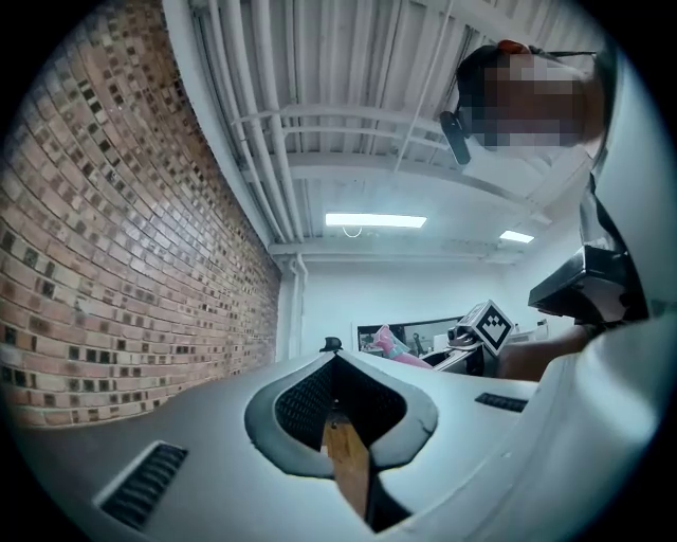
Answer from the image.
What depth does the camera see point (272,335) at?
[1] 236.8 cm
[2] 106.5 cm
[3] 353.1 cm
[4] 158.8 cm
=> 1
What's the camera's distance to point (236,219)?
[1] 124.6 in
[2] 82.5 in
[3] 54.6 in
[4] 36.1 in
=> 3
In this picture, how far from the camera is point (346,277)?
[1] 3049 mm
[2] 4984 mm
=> 1
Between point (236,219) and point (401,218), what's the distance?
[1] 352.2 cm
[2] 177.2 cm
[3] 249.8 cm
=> 2
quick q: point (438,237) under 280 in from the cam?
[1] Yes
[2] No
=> 1
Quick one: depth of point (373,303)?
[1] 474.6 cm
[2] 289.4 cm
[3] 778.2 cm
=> 2
